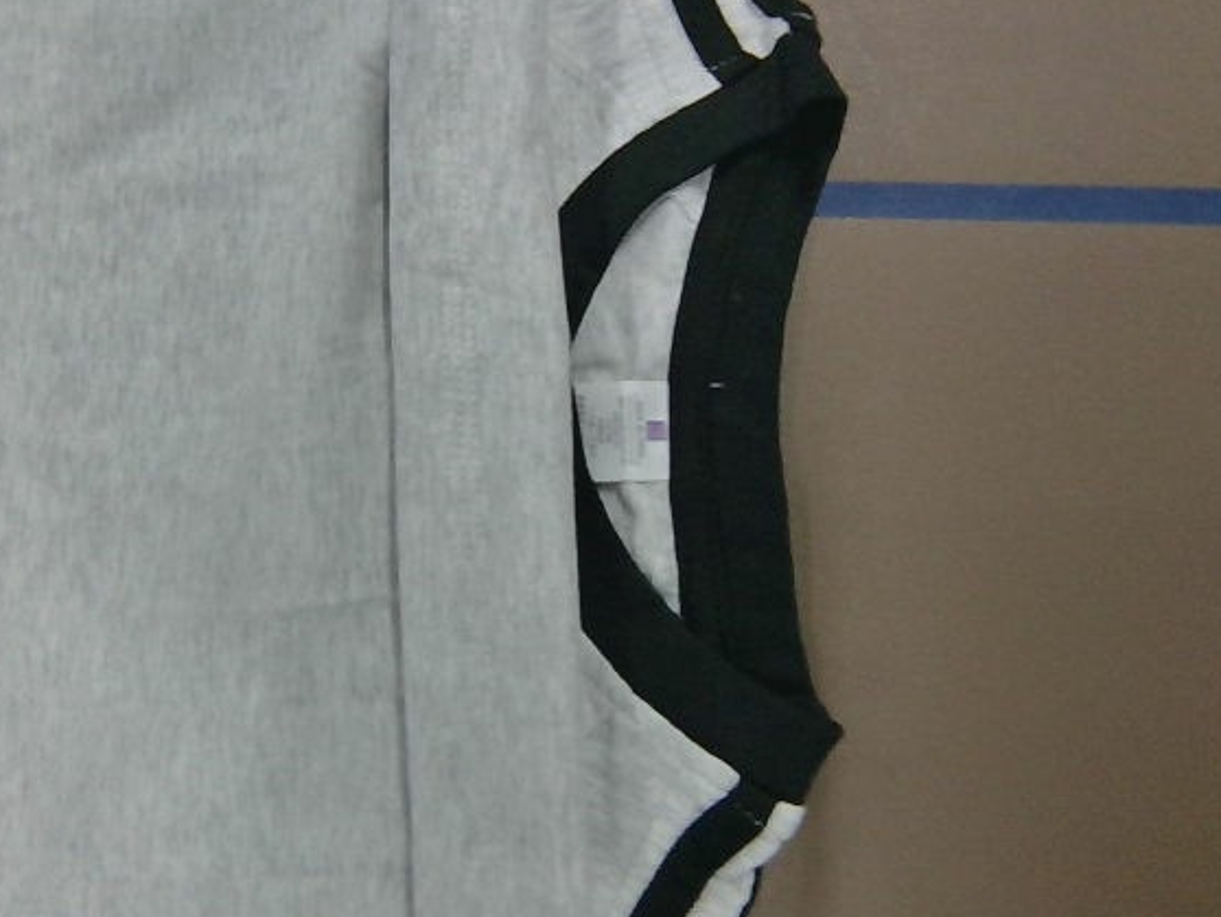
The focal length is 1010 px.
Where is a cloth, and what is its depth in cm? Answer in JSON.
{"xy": [265, 200], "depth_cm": 26.7}
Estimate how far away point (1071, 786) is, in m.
0.244
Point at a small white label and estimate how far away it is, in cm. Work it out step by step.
Pixel: (624, 421)
Edge pixels: (621, 381), (621, 480)
Size in the image = 480 - 381 = 99 px
Physical size ≈ 2.5 cm
Distance from the camera = focal length * physical size / size in the image = 1010 * 2.5 / 99 = 25.5 cm
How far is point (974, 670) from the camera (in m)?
0.248
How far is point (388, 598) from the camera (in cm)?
24.8
